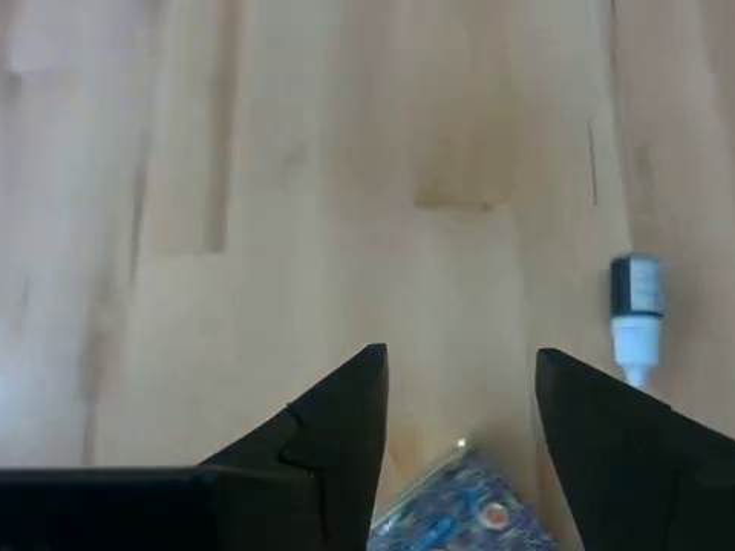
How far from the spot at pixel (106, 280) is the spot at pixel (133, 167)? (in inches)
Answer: 2
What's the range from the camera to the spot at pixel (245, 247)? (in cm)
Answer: 23
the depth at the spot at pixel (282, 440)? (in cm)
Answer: 7
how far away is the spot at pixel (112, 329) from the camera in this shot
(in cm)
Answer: 24
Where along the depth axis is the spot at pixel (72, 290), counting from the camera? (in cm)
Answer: 25
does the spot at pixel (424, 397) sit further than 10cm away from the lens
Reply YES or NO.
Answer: YES
